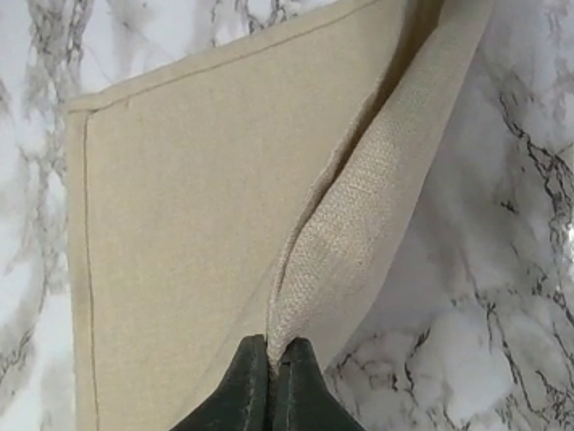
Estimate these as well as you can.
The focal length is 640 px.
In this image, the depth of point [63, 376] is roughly 33 centimeters.
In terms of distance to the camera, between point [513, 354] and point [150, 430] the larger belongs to point [150, 430].
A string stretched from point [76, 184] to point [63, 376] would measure 10 centimeters.
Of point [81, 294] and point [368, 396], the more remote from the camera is point [81, 294].
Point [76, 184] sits 35 centimeters from the camera.
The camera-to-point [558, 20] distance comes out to 26 centimeters.
